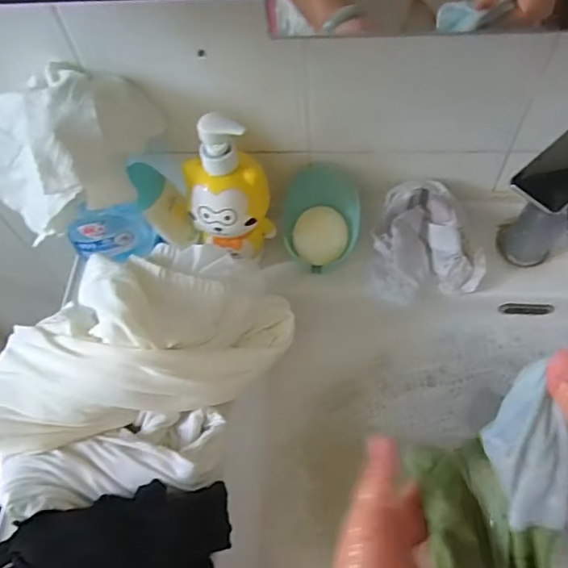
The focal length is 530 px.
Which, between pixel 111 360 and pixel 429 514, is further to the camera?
pixel 111 360

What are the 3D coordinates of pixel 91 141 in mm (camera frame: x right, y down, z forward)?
(-162, -120, 448)

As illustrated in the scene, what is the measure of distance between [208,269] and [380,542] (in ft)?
0.840

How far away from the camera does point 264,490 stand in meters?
0.522

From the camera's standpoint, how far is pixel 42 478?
42.1cm

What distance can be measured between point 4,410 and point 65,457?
6.6 centimetres

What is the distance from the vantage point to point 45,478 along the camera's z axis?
422 millimetres

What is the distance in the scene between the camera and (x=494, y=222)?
0.600m

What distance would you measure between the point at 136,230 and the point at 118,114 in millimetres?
130

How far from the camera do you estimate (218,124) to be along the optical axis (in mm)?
443

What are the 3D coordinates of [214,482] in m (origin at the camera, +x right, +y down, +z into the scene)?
(-0.059, 0.167, 0.447)

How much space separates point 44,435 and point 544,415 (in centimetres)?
38.0

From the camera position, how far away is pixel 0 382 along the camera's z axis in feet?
1.506

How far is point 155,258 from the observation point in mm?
471

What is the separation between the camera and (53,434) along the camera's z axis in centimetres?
44.7

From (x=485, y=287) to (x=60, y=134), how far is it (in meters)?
0.429

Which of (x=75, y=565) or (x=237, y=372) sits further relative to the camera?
(x=237, y=372)

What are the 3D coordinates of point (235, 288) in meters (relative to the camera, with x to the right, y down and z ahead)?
(-0.043, 0.004, 0.473)

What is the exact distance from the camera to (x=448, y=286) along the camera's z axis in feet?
1.827

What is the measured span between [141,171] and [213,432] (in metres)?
0.265

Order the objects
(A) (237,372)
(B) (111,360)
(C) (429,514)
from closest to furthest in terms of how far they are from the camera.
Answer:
(C) (429,514), (B) (111,360), (A) (237,372)

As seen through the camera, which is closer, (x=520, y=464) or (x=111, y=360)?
(x=520, y=464)

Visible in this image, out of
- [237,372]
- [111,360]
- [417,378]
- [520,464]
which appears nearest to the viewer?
[520,464]
